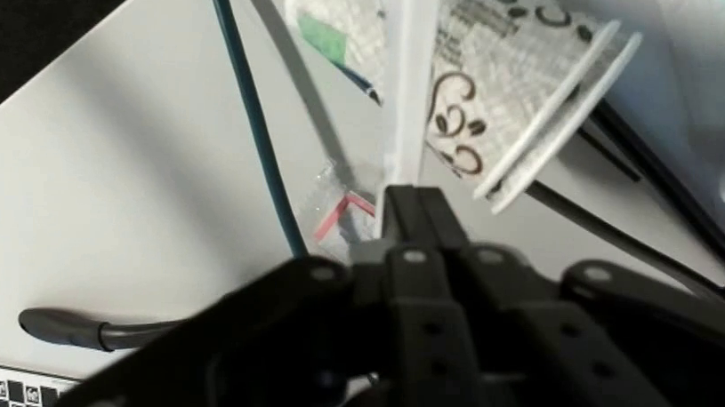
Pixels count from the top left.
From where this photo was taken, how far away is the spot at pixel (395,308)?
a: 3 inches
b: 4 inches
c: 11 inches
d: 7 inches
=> b: 4 inches
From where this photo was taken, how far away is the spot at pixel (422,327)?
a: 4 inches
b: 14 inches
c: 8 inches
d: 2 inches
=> a: 4 inches
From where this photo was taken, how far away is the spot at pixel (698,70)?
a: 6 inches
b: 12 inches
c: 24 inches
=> b: 12 inches
